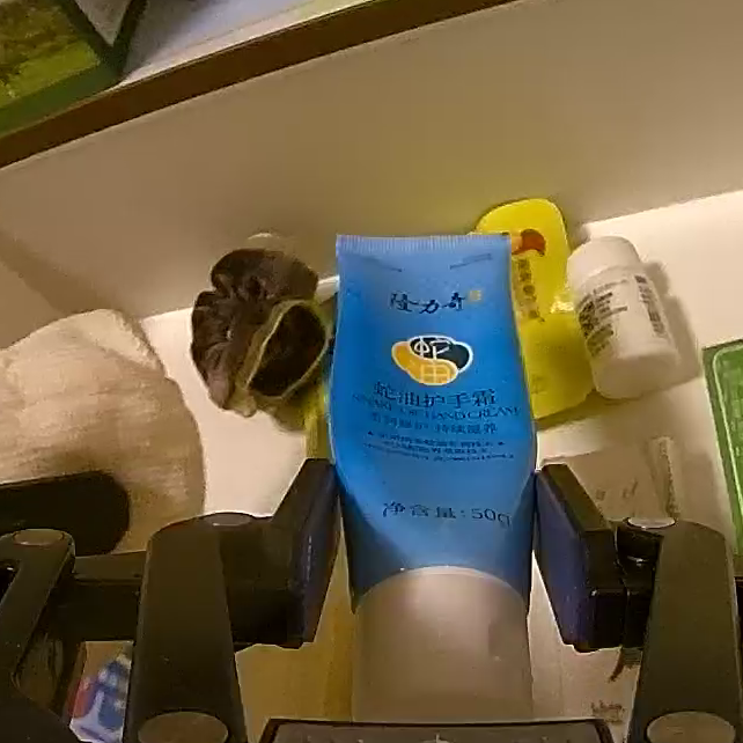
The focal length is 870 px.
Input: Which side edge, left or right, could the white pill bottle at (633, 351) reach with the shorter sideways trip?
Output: Right.
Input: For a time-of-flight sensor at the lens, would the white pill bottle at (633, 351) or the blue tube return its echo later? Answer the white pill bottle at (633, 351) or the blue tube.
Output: The white pill bottle.
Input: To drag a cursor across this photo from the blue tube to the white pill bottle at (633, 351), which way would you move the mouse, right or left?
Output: Right.
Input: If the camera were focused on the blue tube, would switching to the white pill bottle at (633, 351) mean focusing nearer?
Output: No.
